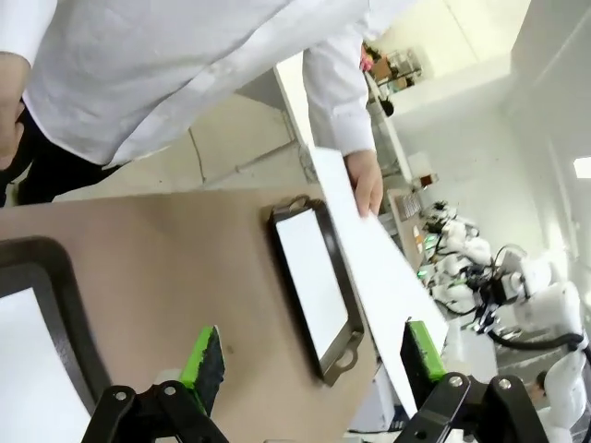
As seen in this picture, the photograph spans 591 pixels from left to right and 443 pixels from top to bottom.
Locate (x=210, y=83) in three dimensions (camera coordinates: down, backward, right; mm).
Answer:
(-191, -411, -113)

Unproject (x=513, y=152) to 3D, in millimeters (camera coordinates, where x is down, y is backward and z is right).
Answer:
(-1093, -4181, 3291)

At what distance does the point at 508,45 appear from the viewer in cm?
386.1

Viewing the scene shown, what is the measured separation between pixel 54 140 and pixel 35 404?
1.264 feet

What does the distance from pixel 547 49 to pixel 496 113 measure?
237.7 cm

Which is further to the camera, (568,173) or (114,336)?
(568,173)

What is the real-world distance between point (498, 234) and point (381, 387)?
11.932 feet

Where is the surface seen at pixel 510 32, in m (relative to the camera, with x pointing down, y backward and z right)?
(-2.996, -3.786, 3.350)

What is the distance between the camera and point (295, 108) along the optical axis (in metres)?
1.017

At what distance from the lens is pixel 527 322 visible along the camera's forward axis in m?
0.639

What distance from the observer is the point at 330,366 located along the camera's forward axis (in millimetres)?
696

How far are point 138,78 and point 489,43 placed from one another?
5540mm

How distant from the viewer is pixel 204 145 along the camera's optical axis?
2.042 metres

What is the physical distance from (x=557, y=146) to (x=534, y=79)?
0.743m

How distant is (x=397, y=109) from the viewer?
3.666 m

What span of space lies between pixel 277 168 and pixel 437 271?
1717 mm

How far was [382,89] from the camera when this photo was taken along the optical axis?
379.2 centimetres

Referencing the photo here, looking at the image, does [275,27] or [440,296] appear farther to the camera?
[440,296]

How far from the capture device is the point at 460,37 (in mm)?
4246

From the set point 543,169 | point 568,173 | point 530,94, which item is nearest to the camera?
point 568,173

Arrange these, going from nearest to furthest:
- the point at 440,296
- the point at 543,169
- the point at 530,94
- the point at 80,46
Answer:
the point at 80,46 < the point at 440,296 < the point at 530,94 < the point at 543,169

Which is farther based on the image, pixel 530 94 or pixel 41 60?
pixel 530 94

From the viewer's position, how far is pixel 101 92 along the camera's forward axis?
37.4 cm
